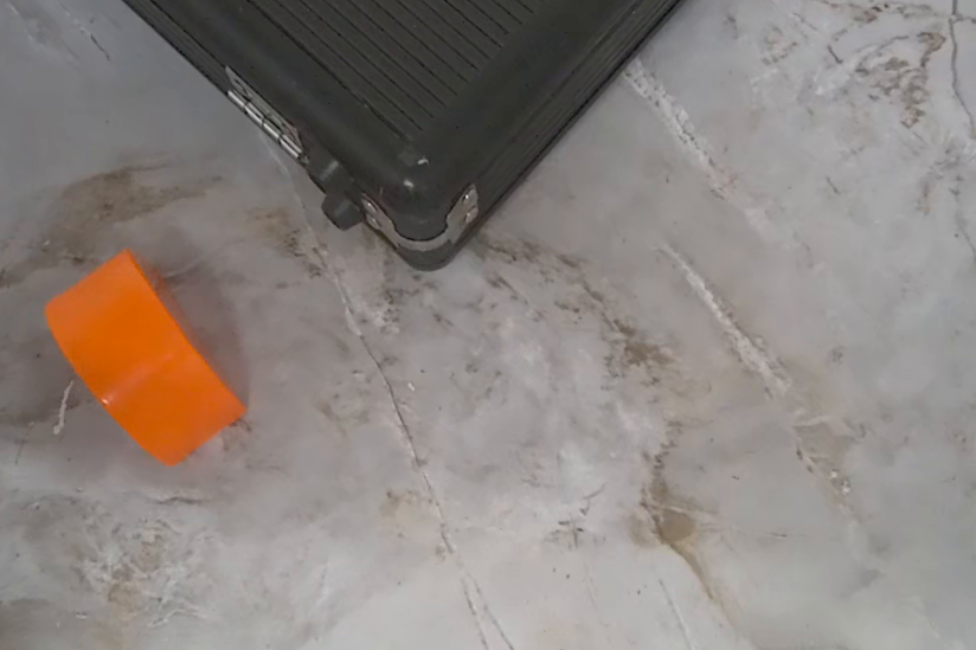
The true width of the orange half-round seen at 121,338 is 3.1 cm.
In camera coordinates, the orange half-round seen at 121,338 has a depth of 24.6 cm.
